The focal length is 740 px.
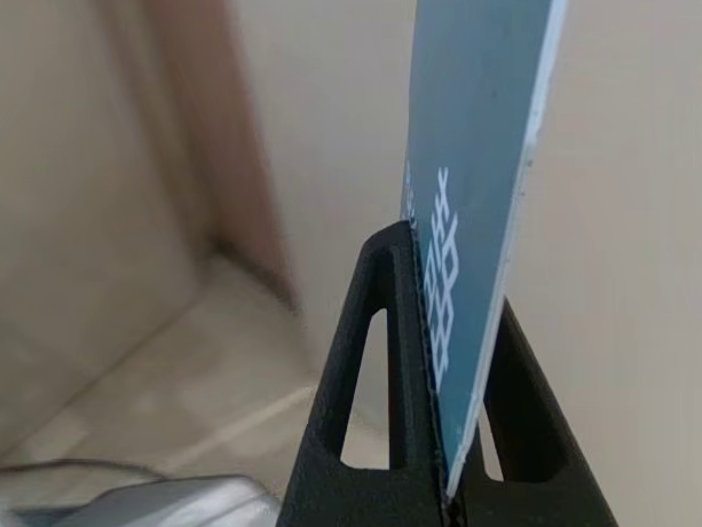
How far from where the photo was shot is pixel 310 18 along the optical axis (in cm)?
51.4

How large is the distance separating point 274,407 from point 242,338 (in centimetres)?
13.0

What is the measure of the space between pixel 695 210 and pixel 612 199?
5.0 centimetres

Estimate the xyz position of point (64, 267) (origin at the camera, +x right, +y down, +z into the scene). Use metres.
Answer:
(-0.363, 0.005, 0.936)

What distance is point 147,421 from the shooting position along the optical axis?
3.354ft

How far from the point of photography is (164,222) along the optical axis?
3.378 feet

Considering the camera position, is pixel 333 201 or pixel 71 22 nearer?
pixel 333 201

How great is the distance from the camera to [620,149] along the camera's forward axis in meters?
0.409

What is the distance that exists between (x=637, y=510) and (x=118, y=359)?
2.409 ft

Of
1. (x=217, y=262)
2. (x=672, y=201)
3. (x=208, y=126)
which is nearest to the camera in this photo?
(x=672, y=201)

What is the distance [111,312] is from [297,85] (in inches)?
22.67

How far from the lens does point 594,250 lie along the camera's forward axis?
1.570 feet

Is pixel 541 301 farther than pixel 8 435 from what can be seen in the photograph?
No

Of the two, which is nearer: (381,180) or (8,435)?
(381,180)

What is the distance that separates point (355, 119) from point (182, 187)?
0.540m

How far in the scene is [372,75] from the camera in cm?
50.9

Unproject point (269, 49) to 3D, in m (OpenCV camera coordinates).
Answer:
(-0.063, -0.164, 0.574)

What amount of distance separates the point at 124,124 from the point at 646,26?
0.695 meters

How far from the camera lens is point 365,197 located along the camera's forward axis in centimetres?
62.1

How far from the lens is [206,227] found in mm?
1125

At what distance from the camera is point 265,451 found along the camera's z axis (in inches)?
38.16

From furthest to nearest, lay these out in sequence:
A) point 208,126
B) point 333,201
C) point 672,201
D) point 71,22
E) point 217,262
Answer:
point 217,262 > point 208,126 > point 71,22 > point 333,201 > point 672,201

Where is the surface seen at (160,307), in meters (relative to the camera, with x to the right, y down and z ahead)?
(-0.284, 0.066, 1.103)
